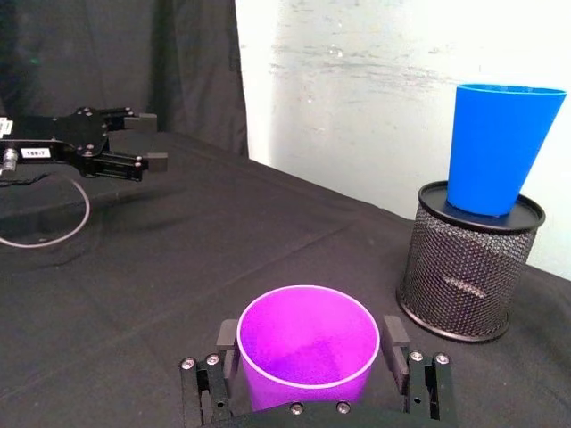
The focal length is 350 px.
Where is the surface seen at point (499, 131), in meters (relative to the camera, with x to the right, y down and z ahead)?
(0.131, -0.051, 0.213)

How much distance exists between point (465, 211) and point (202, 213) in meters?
0.31

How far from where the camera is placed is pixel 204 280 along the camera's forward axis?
0.32 metres

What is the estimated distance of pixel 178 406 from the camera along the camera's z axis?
20.9 cm

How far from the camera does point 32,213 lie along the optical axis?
1.402ft

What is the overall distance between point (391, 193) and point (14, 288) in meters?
0.70

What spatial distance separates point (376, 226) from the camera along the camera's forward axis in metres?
0.42

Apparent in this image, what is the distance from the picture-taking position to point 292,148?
0.99 metres

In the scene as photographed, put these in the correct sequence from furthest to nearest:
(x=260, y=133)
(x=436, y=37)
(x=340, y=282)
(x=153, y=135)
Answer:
(x=260, y=133), (x=153, y=135), (x=436, y=37), (x=340, y=282)

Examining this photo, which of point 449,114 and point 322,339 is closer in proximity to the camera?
point 322,339

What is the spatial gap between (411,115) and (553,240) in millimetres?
338

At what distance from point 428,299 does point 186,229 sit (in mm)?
271

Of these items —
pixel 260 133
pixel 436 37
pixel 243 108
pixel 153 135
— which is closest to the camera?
pixel 436 37

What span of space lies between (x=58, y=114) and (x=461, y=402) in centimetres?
83.9

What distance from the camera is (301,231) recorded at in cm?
41.3

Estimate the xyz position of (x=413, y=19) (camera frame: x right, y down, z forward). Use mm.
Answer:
(240, -366, 651)

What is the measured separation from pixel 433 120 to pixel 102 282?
632 mm

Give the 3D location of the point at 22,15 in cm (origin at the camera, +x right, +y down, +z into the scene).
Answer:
(-48.1, -36.5, 64.1)

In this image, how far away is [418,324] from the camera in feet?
0.90

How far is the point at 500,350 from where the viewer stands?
0.25 meters

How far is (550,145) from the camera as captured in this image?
557 millimetres

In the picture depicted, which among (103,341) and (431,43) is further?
(431,43)

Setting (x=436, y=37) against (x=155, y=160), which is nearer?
(x=155, y=160)
